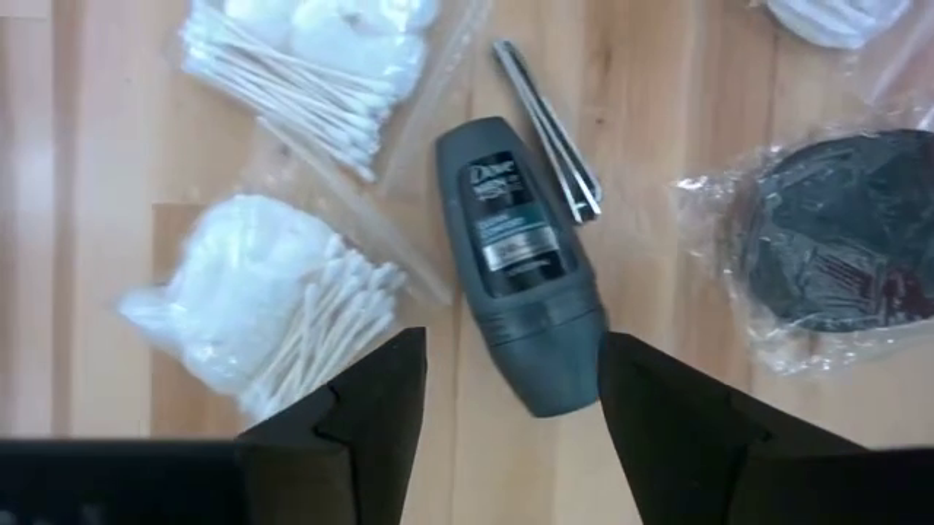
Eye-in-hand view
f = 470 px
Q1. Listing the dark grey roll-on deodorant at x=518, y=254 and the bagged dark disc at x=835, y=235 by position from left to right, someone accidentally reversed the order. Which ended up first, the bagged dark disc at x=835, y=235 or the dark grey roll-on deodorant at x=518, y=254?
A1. the bagged dark disc

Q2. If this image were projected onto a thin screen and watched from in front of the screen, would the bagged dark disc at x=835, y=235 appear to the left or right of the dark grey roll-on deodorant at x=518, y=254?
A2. right

